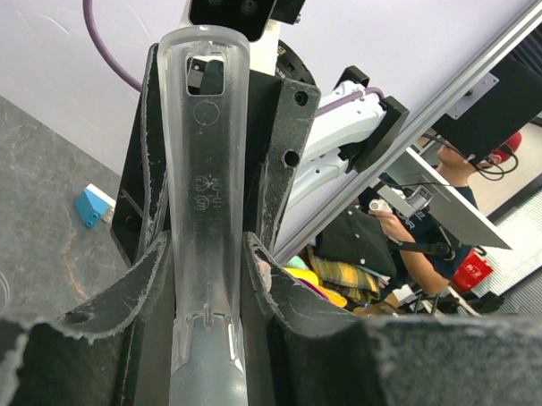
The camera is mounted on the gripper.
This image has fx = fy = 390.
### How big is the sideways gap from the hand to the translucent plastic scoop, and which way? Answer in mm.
1 millimetre to the left

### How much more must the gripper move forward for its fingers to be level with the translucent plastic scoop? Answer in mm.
13 millimetres

